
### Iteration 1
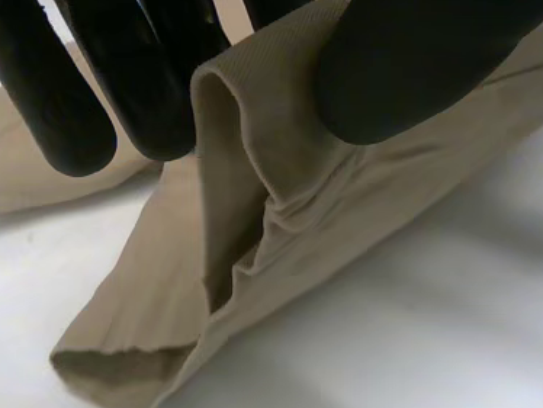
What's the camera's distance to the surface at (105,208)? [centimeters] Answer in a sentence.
The surface at (105,208) sits about 42.4 centimeters away.
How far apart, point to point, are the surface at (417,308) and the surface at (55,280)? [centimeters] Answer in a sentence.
It's about 24.1 centimeters.

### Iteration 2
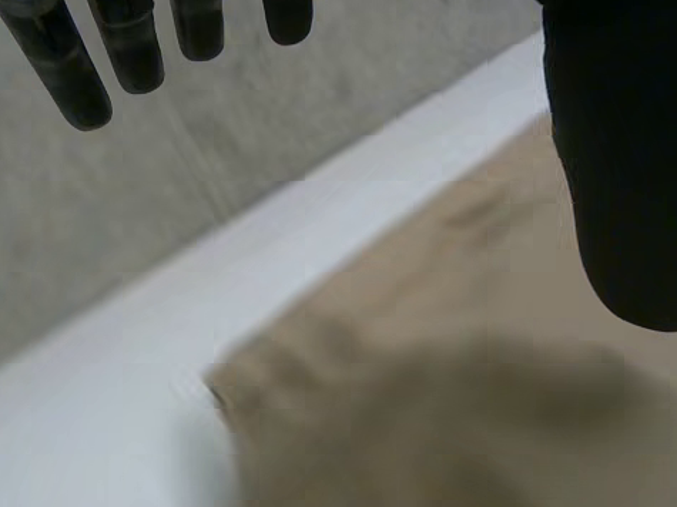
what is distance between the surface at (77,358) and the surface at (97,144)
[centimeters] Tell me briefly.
Close to 23.0 centimeters.
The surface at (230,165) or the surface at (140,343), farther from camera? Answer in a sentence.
I'd go with the surface at (230,165).
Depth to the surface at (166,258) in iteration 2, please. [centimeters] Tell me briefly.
Somewhere near 63.4 centimeters.
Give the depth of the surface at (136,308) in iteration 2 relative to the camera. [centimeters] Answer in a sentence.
That's 54.2 centimeters.
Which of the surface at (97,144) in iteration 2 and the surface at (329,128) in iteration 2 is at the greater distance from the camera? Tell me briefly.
The surface at (329,128) in iteration 2, I'd say.
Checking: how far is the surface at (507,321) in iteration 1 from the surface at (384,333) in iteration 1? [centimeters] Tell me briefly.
roughly 5.9 centimeters
